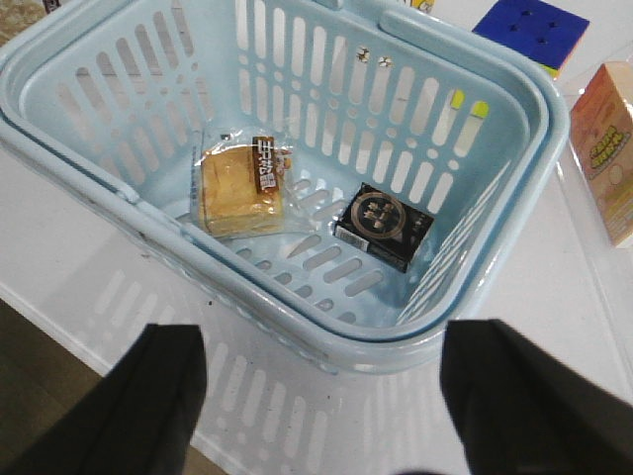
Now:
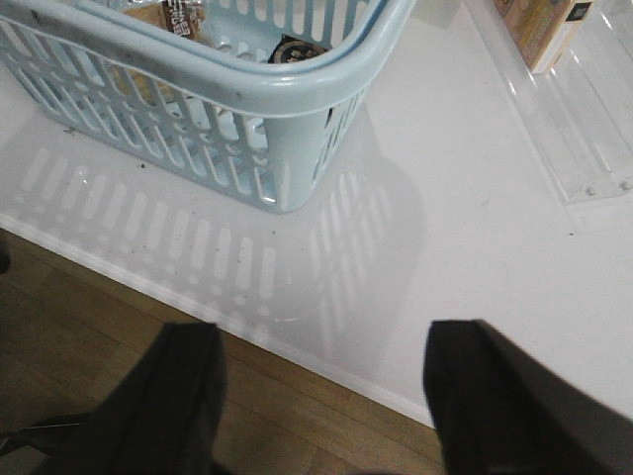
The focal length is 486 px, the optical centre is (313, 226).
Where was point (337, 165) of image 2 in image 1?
hidden
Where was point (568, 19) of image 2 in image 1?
out of view
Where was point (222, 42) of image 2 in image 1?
[301, 177]
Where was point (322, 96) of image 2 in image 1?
[409, 365]
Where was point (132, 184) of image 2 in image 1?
[197, 320]
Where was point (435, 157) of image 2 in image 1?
hidden
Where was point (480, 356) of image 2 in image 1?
on the gripper
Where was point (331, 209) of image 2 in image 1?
[390, 377]
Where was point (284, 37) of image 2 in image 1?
[363, 186]
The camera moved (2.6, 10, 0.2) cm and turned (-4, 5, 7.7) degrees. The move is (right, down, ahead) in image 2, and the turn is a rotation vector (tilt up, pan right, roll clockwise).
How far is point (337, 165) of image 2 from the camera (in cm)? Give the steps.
Match in image 1: hidden, so can't triangulate
Depth ≈ 42.1 cm
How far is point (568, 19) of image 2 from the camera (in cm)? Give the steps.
Match in image 1: out of view, so can't triangulate
Depth ≈ 41.6 cm
